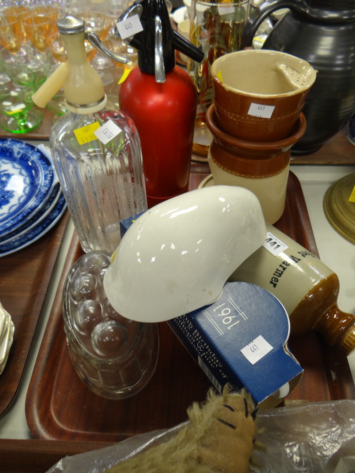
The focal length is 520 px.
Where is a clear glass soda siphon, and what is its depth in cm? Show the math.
Position in the image: (93, 148)
Opposite edges: (65, 18), (114, 248)
Span in the image = √((114 - 65)² + (248 - 18)²) = 235 px
Physical span ≈ 28.9 cm
Depth = focal length · physical span / span in the image = 520 · 28.9 / 235 = 63.9 cm
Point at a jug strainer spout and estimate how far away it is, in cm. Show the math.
Position in the image: (297, 76)
Opposite edges: (276, 67), (313, 82)
Span in the image = √((313 - 276)² + (82 - 67)²) = 40 px
Physical span ≈ 4.5 cm
Depth = focal length · physical span / span in the image = 520 · 4.5 / 40 = 58.5 cm
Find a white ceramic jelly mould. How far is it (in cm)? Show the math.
Position in the image: (183, 252)
Opposite edges: (112, 304), (257, 199)
Span in the image = √((257 - 112)² + (304 - 199)²) = 179 px
Physical span ≈ 16.8 cm
Depth = focal length · physical span / span in the image = 520 · 16.8 / 179 = 48.8 cm
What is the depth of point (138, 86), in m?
0.619
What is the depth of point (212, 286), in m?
0.496
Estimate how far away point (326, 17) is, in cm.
63.5
